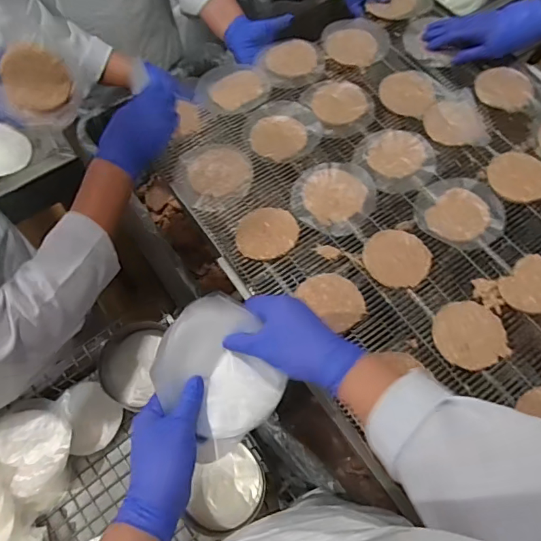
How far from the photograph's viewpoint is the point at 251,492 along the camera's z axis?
2.453 ft

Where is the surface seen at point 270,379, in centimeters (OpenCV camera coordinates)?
(0.0, 10.8, 46.0)

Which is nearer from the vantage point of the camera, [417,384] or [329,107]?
[417,384]

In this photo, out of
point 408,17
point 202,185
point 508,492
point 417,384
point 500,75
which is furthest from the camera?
point 408,17

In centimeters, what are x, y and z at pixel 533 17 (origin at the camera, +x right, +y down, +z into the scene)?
(41.6, -40.0, 73.2)

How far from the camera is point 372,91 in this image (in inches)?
30.06

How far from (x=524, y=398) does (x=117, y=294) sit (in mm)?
1187

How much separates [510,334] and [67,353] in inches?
28.12

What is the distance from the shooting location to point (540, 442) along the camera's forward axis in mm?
332

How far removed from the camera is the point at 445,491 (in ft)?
1.127

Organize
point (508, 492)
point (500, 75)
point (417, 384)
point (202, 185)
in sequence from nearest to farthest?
point (508, 492)
point (417, 384)
point (202, 185)
point (500, 75)

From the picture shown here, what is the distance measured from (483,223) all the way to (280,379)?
0.377 metres

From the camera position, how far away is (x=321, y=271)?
0.628 m

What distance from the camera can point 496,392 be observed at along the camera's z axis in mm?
552

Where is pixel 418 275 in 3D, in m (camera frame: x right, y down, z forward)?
(0.196, 0.006, 0.615)

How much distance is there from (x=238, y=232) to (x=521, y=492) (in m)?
0.450

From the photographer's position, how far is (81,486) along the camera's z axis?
0.801 m

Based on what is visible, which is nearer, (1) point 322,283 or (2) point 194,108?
(1) point 322,283

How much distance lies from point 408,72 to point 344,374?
1.935ft

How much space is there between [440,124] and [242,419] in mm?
556

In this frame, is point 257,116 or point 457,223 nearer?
point 457,223

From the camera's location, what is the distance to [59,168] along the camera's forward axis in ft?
3.065

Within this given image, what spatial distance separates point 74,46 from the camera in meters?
0.793
